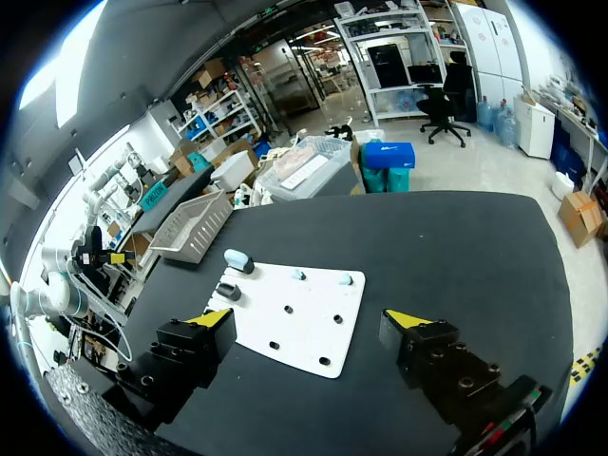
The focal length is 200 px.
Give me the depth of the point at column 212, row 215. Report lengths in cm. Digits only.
54.5
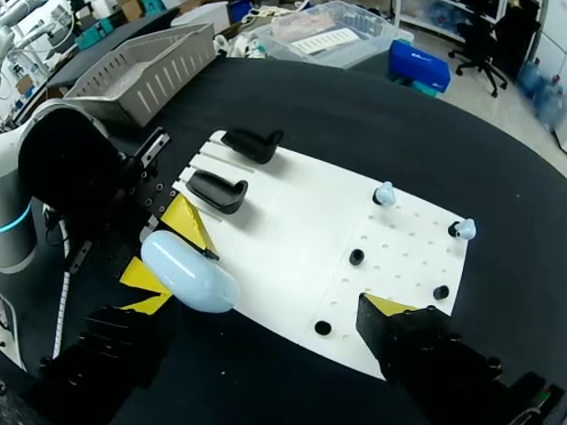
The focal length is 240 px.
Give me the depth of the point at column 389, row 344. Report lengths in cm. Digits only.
7.1
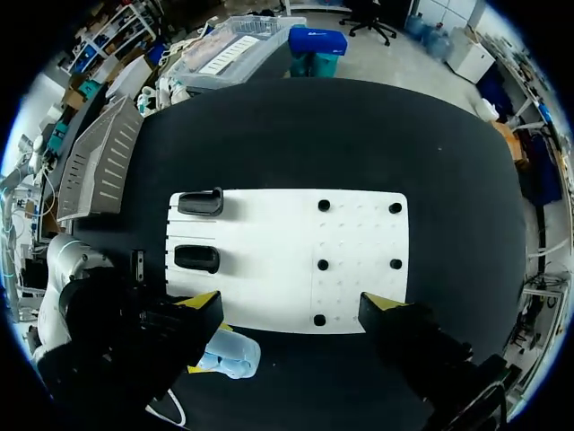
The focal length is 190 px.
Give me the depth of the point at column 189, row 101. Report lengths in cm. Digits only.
25.4
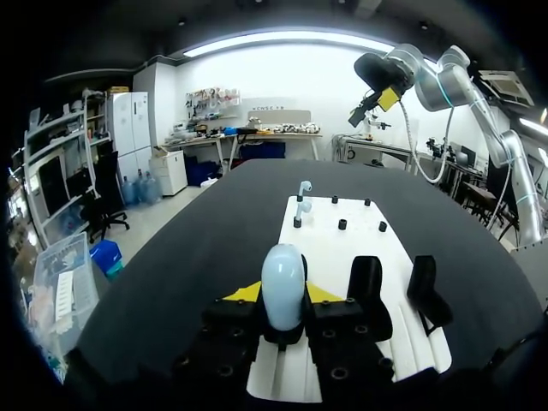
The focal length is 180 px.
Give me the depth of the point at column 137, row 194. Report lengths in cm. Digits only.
204.3
